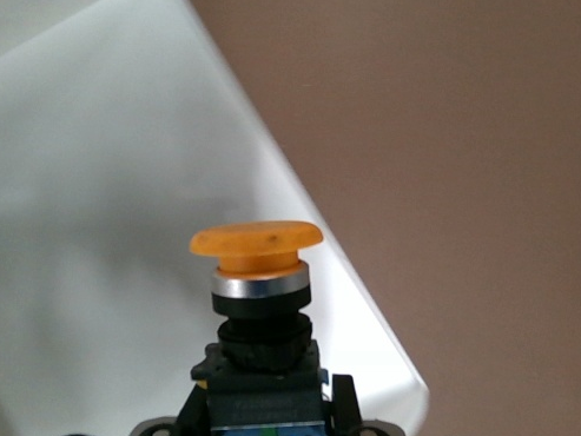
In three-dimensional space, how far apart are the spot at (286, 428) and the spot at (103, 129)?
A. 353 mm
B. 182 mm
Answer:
B
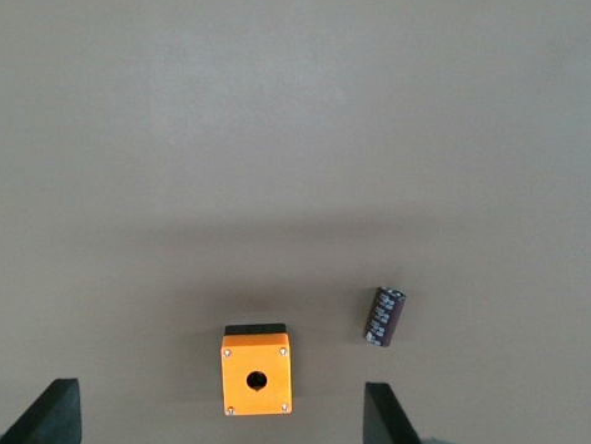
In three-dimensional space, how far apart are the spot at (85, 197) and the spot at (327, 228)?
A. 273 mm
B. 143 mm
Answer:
A
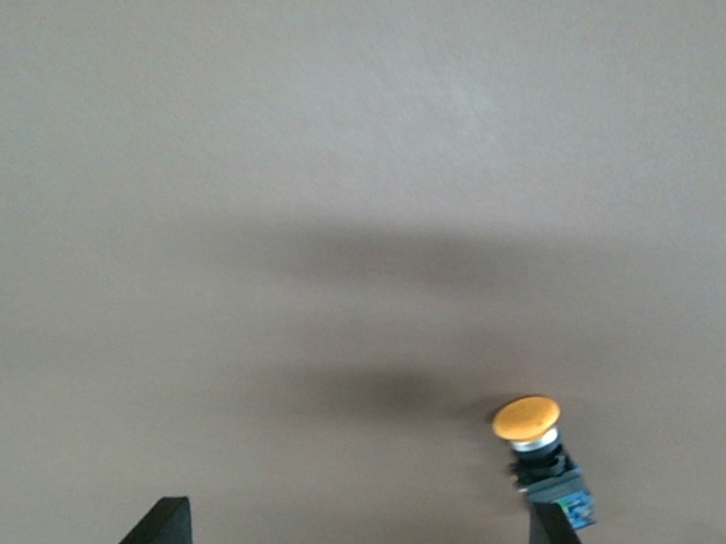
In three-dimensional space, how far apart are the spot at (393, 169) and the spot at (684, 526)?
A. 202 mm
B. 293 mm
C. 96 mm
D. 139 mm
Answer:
B
